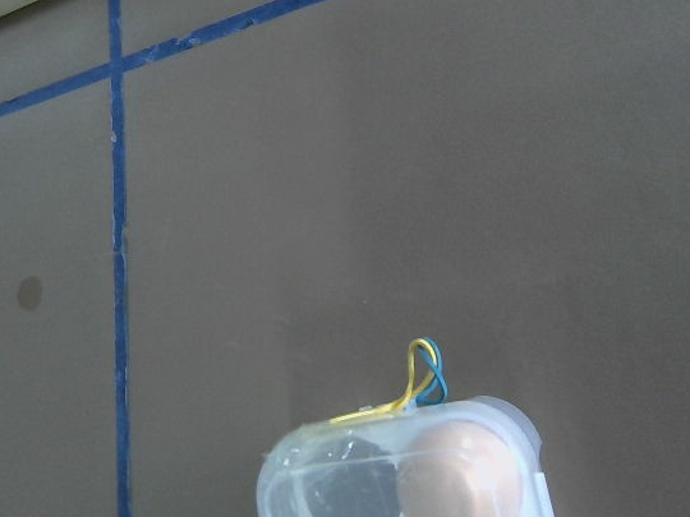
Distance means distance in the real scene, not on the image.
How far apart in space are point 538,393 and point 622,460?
0.039 meters

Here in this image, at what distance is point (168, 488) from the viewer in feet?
1.053

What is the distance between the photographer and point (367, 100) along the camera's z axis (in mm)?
288

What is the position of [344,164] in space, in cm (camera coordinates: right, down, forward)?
(0.0, -4.7, 29.1)

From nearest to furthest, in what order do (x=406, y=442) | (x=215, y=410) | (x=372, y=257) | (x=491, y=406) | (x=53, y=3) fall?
(x=406, y=442), (x=491, y=406), (x=372, y=257), (x=215, y=410), (x=53, y=3)

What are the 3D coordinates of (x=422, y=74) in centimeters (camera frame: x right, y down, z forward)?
(3.7, -8.7, 27.7)

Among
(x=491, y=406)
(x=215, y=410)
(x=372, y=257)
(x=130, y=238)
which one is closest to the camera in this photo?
(x=491, y=406)

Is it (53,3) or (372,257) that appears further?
(53,3)

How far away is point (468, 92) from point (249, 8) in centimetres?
13.7

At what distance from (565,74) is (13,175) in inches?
13.72

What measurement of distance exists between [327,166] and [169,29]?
140 millimetres

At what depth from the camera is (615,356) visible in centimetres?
23.4

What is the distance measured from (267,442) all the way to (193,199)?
136 mm

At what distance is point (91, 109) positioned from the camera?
0.368m

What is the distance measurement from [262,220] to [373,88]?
0.088m

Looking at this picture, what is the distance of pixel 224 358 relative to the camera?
1.024 ft

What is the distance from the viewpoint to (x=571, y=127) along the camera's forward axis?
0.247m

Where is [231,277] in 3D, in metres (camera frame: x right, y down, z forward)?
(-0.060, 0.010, 0.314)

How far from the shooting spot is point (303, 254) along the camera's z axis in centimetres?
29.7

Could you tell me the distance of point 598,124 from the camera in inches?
9.57

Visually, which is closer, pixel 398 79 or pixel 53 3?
pixel 398 79

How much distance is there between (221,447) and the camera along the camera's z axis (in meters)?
0.308

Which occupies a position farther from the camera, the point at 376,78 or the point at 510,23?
the point at 376,78
